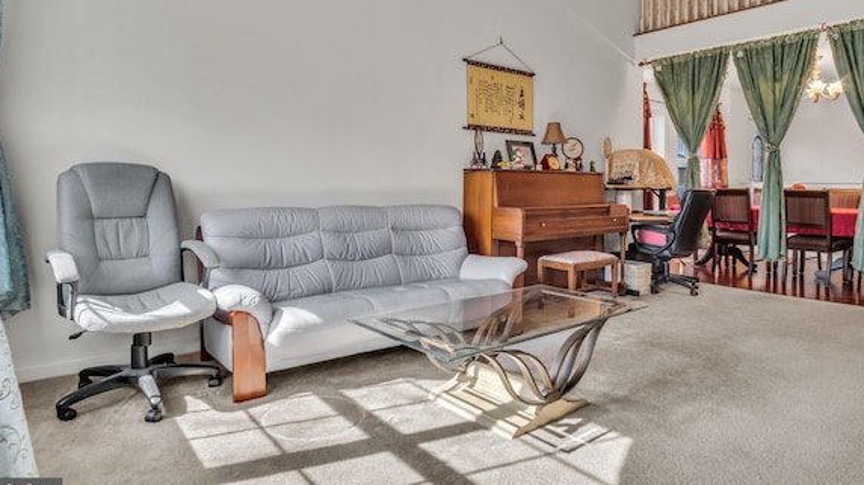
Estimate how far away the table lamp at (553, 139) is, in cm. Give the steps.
Opposite edges: (560, 122), (551, 153)
True size: about 29.9 cm
Size in pixels = sqrt((560 - 551)^2 + (153 - 122)^2) = 32 px
Focal length: about 540 px
Depth = focal length * true size / size in pixels = 540 * 29.9 / 32 = 504.6 cm
